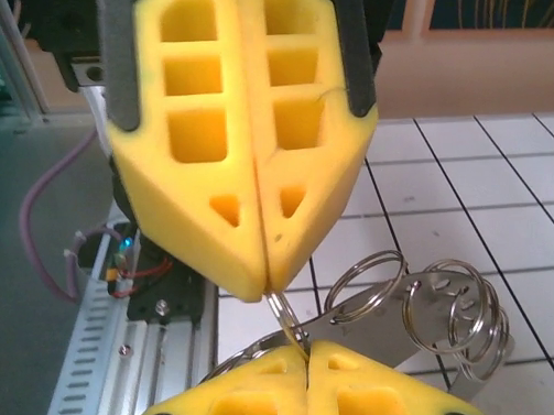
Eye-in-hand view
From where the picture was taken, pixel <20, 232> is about 20.1 inches away.
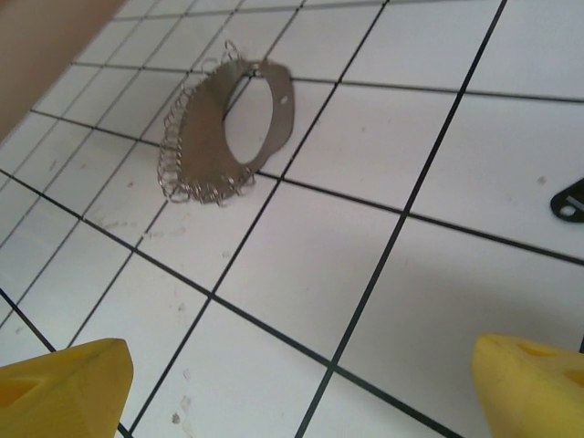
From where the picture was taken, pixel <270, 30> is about 15.1 inches away.
